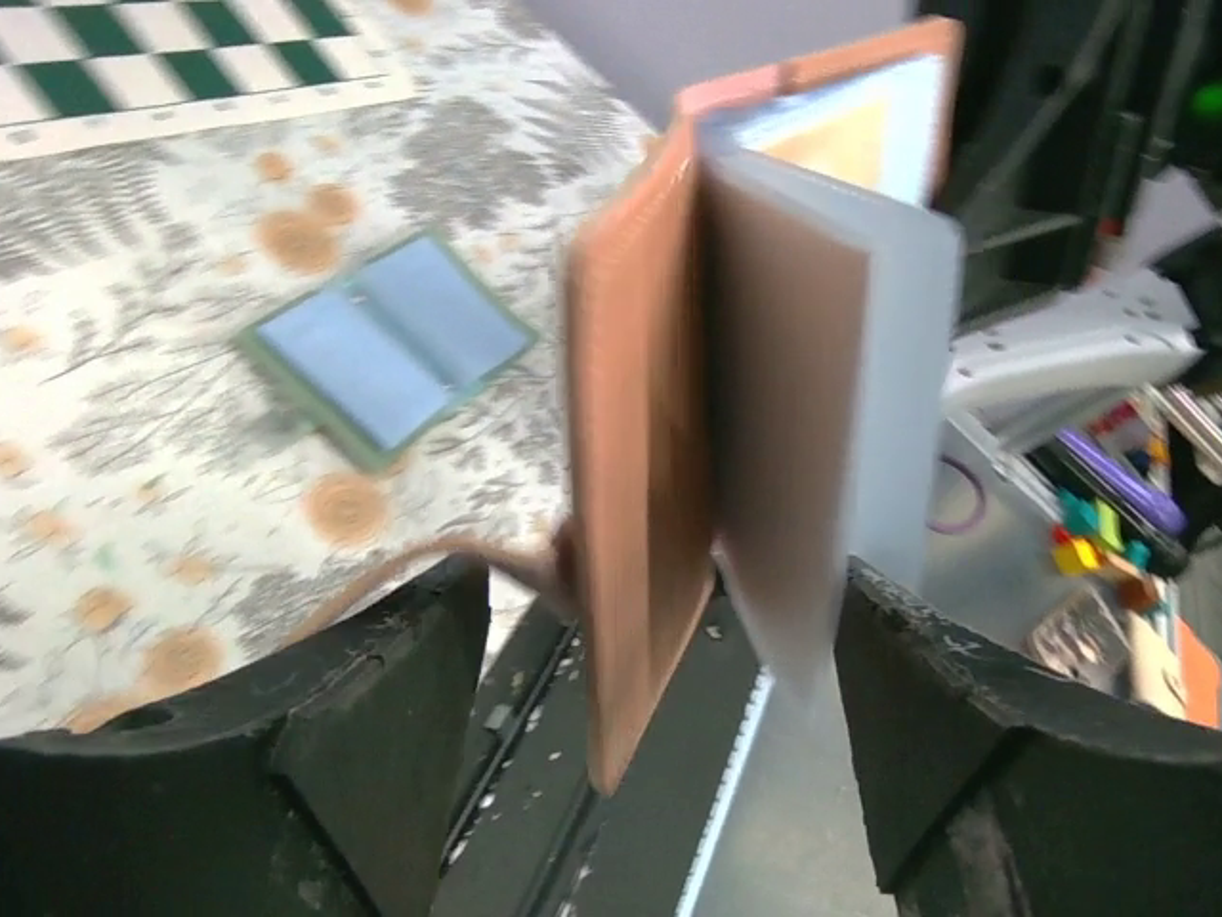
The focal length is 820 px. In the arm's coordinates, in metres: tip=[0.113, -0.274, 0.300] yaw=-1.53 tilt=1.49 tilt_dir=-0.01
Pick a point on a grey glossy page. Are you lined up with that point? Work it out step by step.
Grey glossy page: pixel (833, 262)
Going straight down, the gripper lands at: (293, 830)
Gap right in the image ≈ -0.009 m, after correcting for the viewing angle (in raw pixels, the point is right of the landing spot)
Gap up in the image ≈ 0.018 m
Image right, in the arm's axes = (cos(yaw), sin(yaw)) = (cos(-1.53), sin(-1.53)) = (0.041, -0.999)
Image up, in the arm's axes = (-sin(yaw), cos(yaw)) = (0.999, 0.041)
Move = gap right × image right + gap up × image up = -0.009 × (0.041, -0.999) + 0.018 × (0.999, 0.041) = (0.018, 0.010) m
Target = tip + move = (0.113, -0.274) + (0.018, 0.010) = (0.131, -0.264) m
Distance to move = √(0.018² + 0.010²) = 0.021 m
Lined up (within 0.02 m)? 0.021 ≥ 0.02, so no
